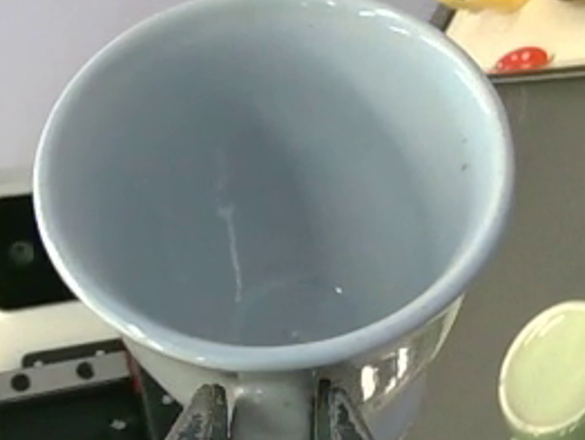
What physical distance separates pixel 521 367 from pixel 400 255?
0.972ft

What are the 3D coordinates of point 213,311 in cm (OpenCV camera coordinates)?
(-1.6, 1.8, 17.3)

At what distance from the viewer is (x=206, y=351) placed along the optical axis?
5.32 inches

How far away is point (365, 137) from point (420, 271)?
30 millimetres

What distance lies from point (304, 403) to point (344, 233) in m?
0.051

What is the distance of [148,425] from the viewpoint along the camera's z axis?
0.277 metres

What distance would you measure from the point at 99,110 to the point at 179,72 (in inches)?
0.74

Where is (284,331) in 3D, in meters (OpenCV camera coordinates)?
(-0.002, 0.023, 0.175)

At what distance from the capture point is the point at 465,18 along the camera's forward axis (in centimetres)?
87.6

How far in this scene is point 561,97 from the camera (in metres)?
0.692

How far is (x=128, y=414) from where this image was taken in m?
0.280

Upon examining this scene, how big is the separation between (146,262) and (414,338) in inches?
2.11

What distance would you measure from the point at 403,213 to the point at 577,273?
438 mm

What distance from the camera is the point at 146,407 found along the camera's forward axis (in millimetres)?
271

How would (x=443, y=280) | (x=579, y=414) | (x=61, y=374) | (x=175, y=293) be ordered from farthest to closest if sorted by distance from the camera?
1. (x=579, y=414)
2. (x=61, y=374)
3. (x=175, y=293)
4. (x=443, y=280)

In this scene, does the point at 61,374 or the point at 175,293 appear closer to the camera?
the point at 175,293

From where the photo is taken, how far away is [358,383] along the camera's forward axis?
5.83 inches

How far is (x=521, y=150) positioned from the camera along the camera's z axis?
2.289 ft

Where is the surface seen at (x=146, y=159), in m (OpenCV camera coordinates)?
(-0.028, -0.011, 0.171)

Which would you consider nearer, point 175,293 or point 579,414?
point 175,293

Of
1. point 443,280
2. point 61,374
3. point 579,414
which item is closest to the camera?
point 443,280

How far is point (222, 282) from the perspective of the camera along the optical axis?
0.582ft
